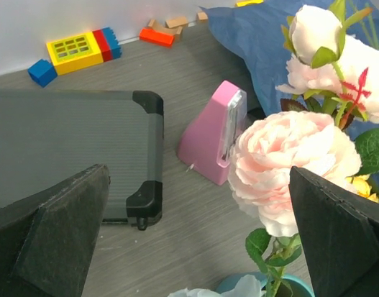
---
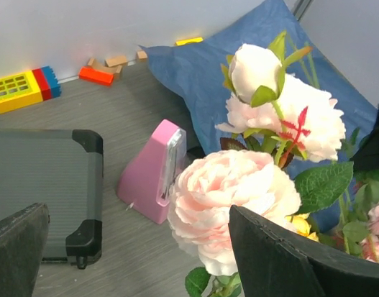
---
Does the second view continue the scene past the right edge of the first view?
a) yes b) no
a
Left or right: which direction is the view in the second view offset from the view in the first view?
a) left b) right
b
